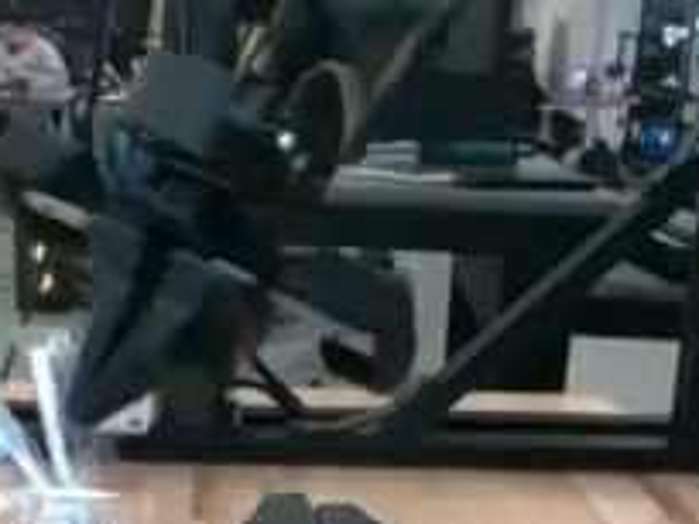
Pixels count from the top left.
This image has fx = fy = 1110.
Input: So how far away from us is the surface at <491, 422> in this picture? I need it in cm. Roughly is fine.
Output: ~84 cm
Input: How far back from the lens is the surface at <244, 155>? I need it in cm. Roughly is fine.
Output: ~42 cm
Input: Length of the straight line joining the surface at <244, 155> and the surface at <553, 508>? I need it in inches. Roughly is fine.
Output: ~16 in
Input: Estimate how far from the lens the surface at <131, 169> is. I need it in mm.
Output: ~426 mm
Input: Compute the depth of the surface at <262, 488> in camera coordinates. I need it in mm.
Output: ~737 mm
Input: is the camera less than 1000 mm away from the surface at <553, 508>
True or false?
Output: true
